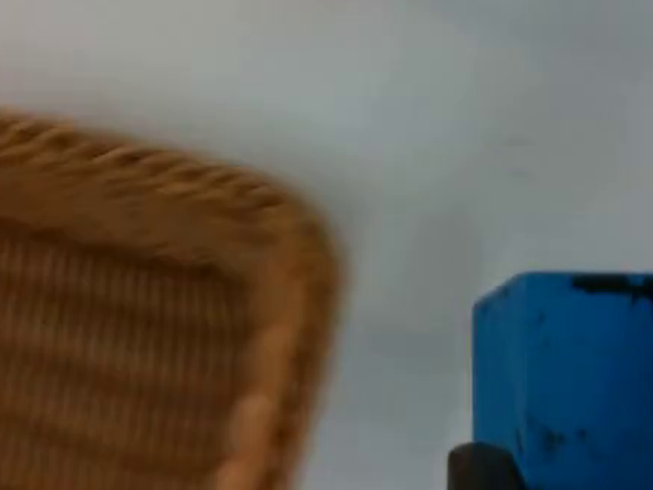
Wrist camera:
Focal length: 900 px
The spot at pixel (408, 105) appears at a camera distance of 36 centimetres.
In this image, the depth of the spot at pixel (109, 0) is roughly 39 centimetres.
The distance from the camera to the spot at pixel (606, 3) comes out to 36 centimetres.
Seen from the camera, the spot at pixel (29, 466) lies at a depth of 33 centimetres.
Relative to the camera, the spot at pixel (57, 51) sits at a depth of 38 centimetres.
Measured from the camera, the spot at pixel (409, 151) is 36 centimetres away.
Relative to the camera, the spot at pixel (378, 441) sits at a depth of 33 centimetres.
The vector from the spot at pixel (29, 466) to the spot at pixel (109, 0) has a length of 19 centimetres.
